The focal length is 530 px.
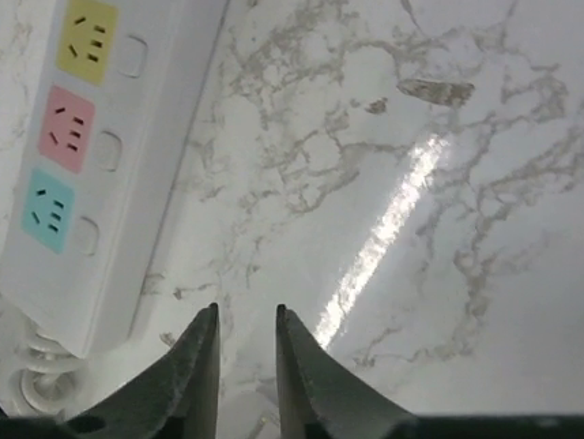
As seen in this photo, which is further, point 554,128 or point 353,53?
point 353,53

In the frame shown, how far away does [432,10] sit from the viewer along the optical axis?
0.635 feet

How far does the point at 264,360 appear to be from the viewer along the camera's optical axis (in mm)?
233

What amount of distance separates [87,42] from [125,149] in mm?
54

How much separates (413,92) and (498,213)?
0.173 feet

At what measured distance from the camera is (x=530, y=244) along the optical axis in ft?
0.594

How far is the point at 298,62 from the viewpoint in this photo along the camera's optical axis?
8.64 inches

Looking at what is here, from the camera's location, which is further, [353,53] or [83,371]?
[83,371]

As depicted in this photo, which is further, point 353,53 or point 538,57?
point 353,53

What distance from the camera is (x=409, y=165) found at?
0.655 feet

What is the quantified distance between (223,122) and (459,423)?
0.216 metres

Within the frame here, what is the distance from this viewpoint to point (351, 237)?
0.693ft

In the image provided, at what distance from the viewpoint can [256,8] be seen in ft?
0.747

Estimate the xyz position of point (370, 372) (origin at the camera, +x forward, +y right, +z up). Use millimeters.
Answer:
(210, 31, -61)

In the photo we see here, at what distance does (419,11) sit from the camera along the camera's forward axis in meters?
0.195

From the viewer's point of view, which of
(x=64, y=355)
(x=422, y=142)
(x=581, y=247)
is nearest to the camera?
(x=581, y=247)

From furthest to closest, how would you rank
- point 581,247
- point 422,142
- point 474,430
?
1. point 422,142
2. point 581,247
3. point 474,430

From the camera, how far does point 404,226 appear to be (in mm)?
201

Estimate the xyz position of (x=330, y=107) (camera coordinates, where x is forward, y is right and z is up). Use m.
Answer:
(0.214, 0.015, 0.044)

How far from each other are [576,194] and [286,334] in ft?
0.365

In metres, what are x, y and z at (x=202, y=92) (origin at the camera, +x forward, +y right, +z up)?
(0.244, -0.041, 0.058)

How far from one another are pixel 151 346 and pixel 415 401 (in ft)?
0.445
